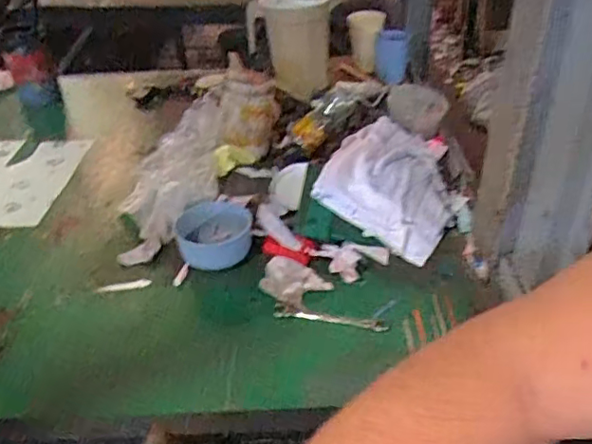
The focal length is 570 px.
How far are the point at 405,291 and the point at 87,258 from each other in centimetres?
46.2

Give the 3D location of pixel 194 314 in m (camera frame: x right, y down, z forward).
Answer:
(-0.132, 0.122, 0.758)

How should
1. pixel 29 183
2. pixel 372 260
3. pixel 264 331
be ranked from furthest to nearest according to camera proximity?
pixel 29 183 → pixel 372 260 → pixel 264 331

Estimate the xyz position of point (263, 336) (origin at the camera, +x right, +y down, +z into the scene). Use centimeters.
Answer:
(-4.1, 14.5, 72.5)

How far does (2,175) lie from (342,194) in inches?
25.73

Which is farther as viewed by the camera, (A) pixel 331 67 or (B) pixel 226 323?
(A) pixel 331 67

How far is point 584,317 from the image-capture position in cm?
31.5

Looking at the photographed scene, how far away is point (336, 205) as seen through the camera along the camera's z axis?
83.2cm

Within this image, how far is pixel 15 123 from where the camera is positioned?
126.2cm

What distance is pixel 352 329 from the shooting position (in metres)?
0.714

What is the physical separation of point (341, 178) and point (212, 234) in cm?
21.0

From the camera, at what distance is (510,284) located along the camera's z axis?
78.5 centimetres

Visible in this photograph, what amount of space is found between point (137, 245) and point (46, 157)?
1.150ft

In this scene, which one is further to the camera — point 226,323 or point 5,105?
point 5,105

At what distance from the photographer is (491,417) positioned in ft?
1.098

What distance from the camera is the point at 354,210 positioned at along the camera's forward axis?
0.823 meters

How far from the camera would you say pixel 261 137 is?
3.403 ft

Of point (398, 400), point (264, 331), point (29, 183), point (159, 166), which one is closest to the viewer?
point (398, 400)

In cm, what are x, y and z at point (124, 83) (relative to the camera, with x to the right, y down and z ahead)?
(-40.2, -32.5, 136.5)

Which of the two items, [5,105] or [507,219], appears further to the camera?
[5,105]

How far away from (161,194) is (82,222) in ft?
0.447

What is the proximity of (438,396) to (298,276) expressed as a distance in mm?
442

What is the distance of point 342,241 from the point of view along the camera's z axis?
83.3 centimetres
